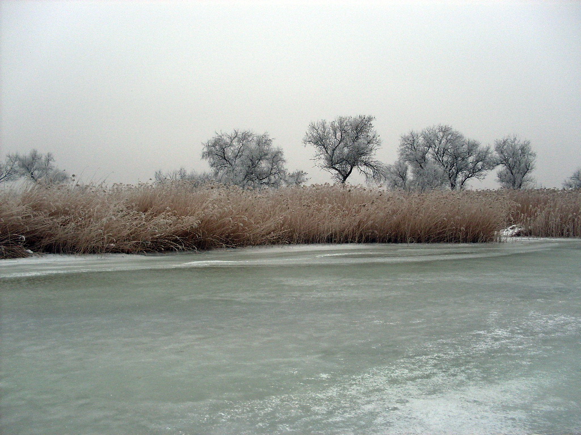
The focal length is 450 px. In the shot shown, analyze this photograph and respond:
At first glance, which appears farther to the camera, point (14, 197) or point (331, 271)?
point (14, 197)

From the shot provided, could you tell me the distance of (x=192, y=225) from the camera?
794 centimetres

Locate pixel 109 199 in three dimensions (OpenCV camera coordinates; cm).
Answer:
(-318, -31, 793)

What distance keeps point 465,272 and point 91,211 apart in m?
5.62

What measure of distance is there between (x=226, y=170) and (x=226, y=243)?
3992 centimetres

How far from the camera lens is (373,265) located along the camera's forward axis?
550 centimetres

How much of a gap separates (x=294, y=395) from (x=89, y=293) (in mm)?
2622

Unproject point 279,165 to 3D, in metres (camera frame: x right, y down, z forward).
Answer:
(-1.16, -5.44, 47.28)

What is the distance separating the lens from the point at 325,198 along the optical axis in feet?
36.4

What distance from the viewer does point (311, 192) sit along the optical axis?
37.8 feet

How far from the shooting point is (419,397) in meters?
1.64

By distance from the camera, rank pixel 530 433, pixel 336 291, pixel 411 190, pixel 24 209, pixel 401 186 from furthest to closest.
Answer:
pixel 401 186
pixel 411 190
pixel 24 209
pixel 336 291
pixel 530 433

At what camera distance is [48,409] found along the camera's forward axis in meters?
1.55

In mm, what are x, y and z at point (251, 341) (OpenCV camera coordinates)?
(-200, 641, 2320)

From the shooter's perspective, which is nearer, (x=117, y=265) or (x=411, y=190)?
(x=117, y=265)

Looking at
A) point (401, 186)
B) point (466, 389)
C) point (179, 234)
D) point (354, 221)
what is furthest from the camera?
point (401, 186)

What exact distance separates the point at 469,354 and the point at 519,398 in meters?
0.50

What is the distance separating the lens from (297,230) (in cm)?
935

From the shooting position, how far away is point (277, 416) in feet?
4.92

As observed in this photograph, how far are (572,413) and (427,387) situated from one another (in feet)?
1.57

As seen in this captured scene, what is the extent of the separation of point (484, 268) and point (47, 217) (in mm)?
6165

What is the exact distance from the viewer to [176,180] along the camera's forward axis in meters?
9.80

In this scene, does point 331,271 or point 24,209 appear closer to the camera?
point 331,271
